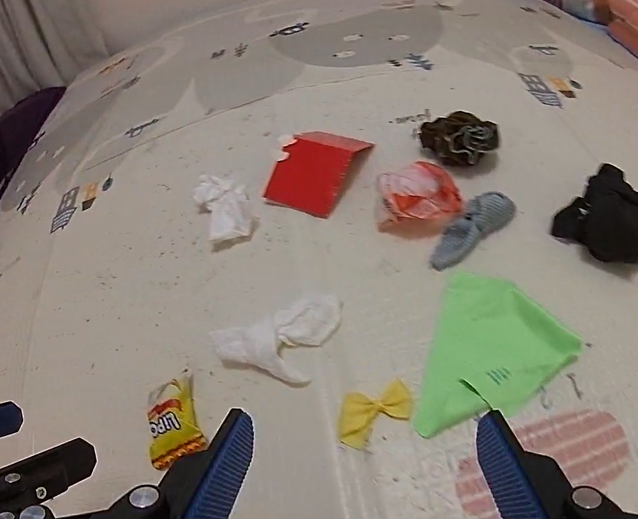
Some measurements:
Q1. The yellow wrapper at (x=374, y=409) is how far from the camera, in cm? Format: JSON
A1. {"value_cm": 32.5}

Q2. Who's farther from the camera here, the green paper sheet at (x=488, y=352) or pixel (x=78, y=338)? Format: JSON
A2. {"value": "pixel (x=78, y=338)"}

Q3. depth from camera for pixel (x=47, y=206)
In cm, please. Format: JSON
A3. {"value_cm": 65.8}

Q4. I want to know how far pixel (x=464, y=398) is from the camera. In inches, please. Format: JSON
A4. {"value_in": 12.4}

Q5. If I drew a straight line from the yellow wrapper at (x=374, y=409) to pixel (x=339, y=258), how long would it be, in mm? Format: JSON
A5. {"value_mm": 168}

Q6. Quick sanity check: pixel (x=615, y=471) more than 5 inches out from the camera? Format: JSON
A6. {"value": true}

